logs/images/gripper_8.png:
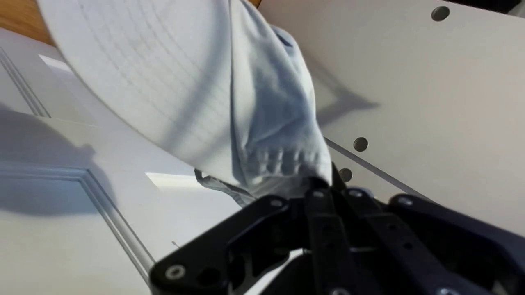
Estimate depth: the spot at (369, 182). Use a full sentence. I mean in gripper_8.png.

Seen from the camera, the spot at (369, 182) lies at a depth of 47.8 in.

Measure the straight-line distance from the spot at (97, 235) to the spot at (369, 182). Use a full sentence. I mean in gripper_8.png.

The actual distance between the spot at (97, 235) and the spot at (369, 182) is close to 42.0 in.

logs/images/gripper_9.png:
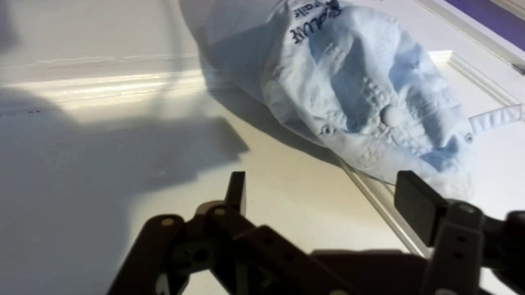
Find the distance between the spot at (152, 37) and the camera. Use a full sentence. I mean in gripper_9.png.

Seen from the camera, the spot at (152, 37) lies at a depth of 10.1 in.

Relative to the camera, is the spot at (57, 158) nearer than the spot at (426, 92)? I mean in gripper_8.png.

Yes.

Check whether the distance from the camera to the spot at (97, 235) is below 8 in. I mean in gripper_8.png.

No.

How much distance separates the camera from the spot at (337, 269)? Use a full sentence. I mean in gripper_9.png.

The z-distance from the camera to the spot at (337, 269) is 3.4 in.

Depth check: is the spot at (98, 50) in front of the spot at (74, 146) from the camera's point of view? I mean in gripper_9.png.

No.

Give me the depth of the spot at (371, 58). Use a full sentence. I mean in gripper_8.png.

The range from the camera to the spot at (371, 58) is 47.4 in.

